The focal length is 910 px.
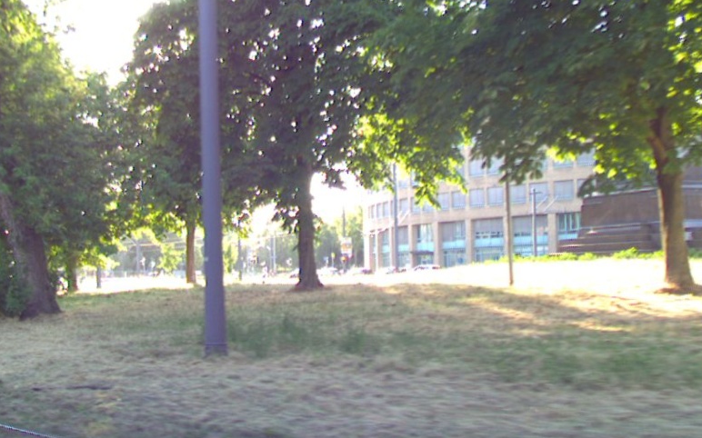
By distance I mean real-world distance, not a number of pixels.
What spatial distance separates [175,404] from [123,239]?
38533 mm

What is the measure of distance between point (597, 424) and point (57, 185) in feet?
48.0

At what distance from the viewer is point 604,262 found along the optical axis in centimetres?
3393

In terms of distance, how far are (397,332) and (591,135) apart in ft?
14.7

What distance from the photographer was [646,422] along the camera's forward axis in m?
7.02

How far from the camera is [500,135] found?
15.6m

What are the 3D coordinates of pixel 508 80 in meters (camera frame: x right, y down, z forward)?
(2.47, -2.13, 15.01)

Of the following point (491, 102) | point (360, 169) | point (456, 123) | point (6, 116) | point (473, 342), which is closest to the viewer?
point (473, 342)

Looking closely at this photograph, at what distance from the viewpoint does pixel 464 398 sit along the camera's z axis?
8.20m

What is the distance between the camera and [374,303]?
20.4m

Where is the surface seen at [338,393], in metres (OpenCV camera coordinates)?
(-0.13, 1.64, 8.70)

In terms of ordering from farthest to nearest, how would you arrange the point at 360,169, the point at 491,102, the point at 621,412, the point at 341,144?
1. the point at 360,169
2. the point at 341,144
3. the point at 491,102
4. the point at 621,412

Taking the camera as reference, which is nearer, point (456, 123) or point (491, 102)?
point (491, 102)

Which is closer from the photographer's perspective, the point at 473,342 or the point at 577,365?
the point at 577,365

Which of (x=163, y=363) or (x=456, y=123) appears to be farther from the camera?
(x=456, y=123)

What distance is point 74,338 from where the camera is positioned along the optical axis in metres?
15.8

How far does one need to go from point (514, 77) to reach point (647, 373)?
716 centimetres

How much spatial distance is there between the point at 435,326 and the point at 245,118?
33.4ft

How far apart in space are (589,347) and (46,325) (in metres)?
12.0

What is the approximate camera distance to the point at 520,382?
29.2 feet

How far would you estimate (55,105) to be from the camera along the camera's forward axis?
18.5 m

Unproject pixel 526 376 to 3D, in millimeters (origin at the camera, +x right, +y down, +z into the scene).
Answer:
(1692, 1501, 9009)

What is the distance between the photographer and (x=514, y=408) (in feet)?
25.5
